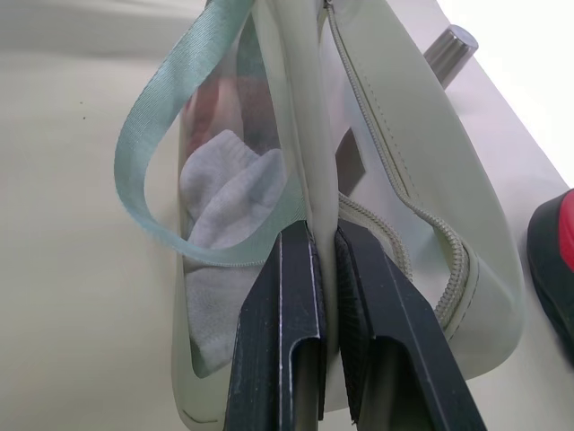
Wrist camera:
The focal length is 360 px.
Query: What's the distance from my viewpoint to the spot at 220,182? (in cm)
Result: 20.3 cm
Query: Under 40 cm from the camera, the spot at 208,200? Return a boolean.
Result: True
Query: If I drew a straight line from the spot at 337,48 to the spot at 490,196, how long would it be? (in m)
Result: 0.080 m
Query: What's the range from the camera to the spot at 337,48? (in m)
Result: 0.141 m
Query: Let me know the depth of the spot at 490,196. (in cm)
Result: 11.5 cm
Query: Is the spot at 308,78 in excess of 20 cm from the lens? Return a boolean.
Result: False
